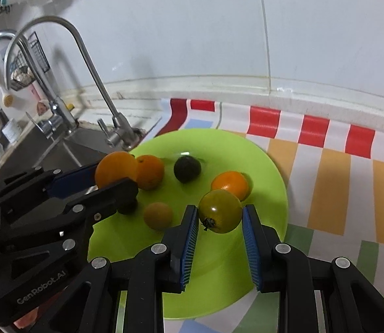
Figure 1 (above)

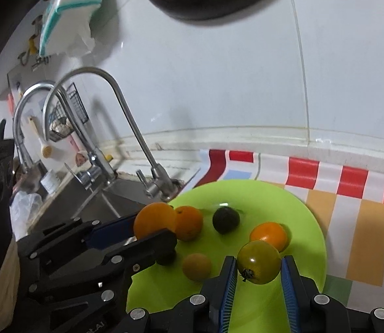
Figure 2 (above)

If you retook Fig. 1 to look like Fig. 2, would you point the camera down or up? Up.
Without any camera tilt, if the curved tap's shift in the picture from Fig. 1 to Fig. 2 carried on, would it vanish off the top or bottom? Bottom.
